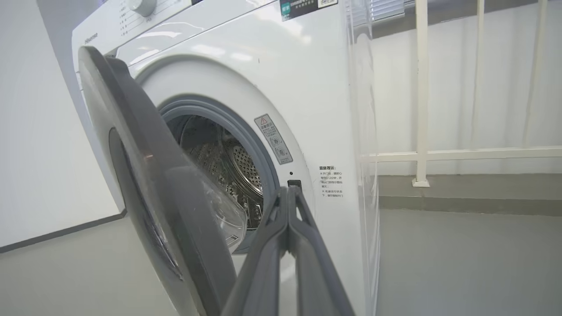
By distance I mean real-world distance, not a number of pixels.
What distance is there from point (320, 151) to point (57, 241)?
1716 millimetres

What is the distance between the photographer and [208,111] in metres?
0.33

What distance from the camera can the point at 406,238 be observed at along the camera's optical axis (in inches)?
29.56

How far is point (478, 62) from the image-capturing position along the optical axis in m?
0.70

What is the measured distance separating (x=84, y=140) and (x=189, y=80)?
139.9 cm

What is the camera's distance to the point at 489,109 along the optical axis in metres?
0.74

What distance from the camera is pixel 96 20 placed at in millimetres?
401

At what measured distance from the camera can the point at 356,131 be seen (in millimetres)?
248

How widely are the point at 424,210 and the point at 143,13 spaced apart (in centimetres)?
105.8

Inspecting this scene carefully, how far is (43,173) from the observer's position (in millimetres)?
1242

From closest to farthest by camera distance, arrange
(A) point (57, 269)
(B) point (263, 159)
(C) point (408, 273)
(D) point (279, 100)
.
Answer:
1. (D) point (279, 100)
2. (B) point (263, 159)
3. (C) point (408, 273)
4. (A) point (57, 269)

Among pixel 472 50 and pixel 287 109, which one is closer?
pixel 287 109

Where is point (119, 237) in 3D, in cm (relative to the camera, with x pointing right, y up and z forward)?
(-84.0, -43.0, 112.8)

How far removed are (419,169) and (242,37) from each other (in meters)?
0.91

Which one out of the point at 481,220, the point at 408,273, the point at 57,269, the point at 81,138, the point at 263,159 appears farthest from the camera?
the point at 81,138

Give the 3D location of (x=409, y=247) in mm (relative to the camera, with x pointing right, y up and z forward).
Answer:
(442, -306, 710)

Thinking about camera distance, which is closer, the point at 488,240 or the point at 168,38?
the point at 168,38

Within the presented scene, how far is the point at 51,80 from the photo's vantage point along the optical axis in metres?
1.17

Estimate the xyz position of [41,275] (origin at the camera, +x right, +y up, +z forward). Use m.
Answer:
(-1.079, -0.546, 0.925)

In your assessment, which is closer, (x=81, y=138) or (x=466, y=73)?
(x=466, y=73)

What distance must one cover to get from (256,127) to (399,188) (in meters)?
0.83

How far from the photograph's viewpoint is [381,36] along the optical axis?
809 millimetres

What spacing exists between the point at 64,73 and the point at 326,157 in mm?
1681
